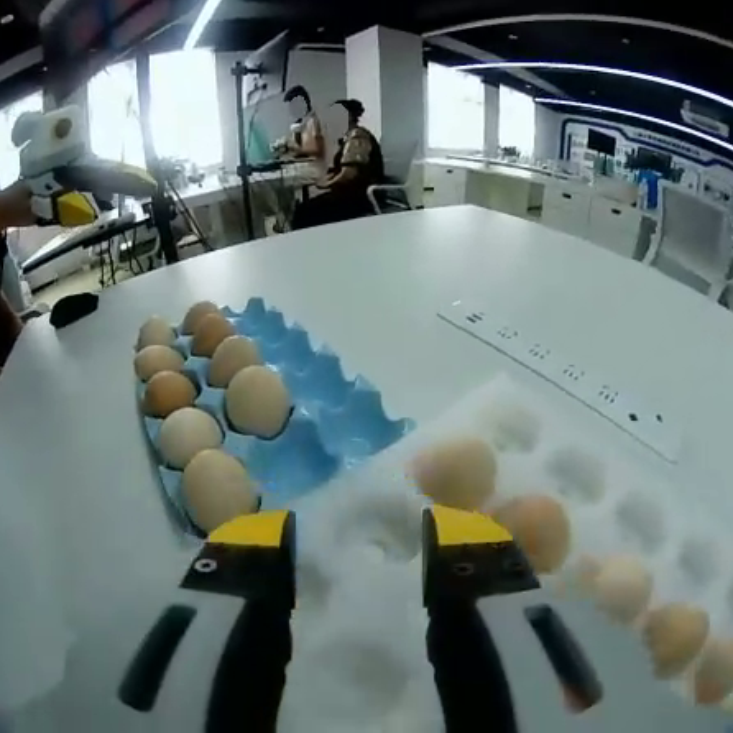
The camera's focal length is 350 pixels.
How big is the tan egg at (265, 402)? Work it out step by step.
Physical size ≈ 4.0 cm
Edges: (225, 402), (290, 402)
Apparent size = 290 - 225 = 65 px
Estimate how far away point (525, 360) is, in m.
0.30
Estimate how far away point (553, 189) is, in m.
2.04
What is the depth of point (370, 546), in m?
0.14
